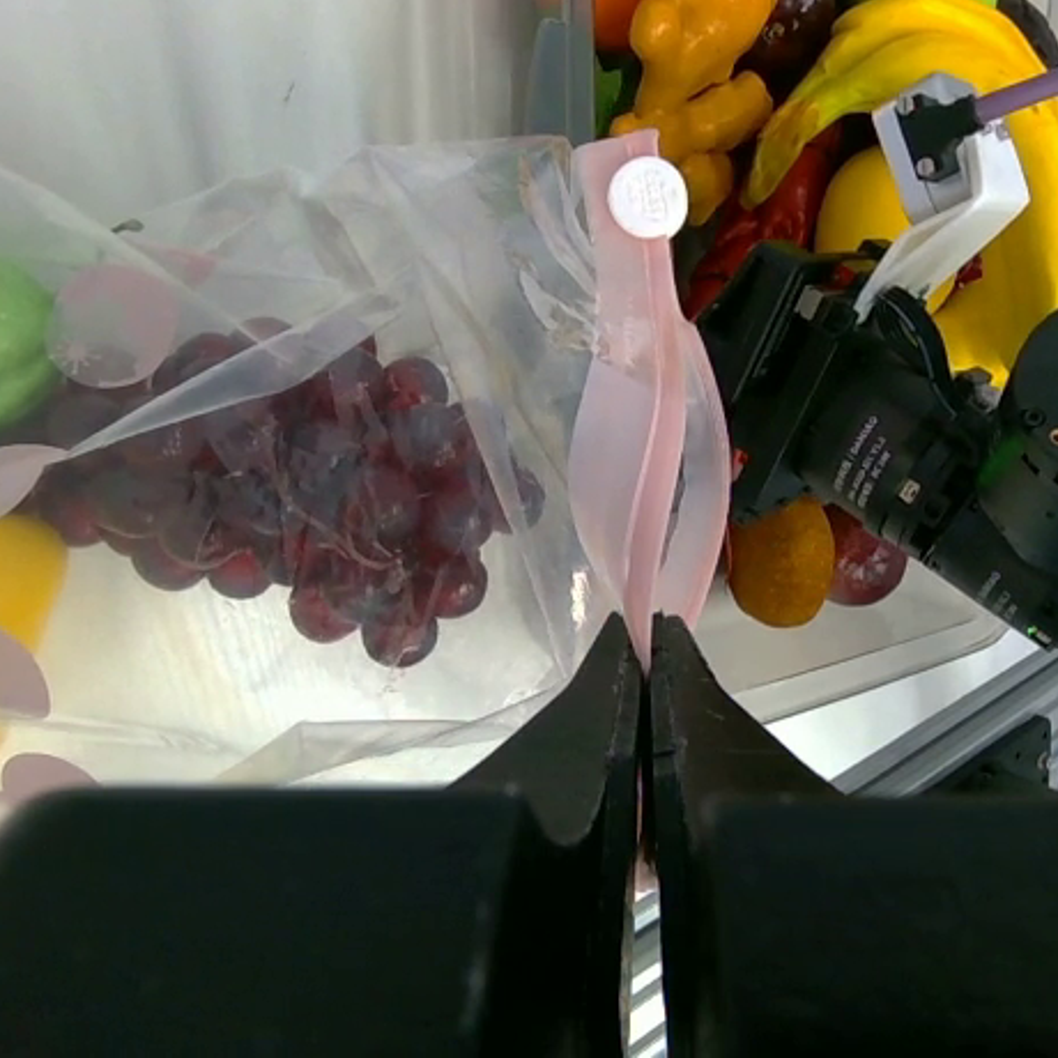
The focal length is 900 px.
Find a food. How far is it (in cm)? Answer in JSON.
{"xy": [780, 564], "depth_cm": 43.2}
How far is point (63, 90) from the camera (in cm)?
27.5
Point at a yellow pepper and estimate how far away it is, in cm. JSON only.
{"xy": [698, 24], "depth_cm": 31.6}
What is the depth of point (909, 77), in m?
0.349
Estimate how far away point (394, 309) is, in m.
0.326
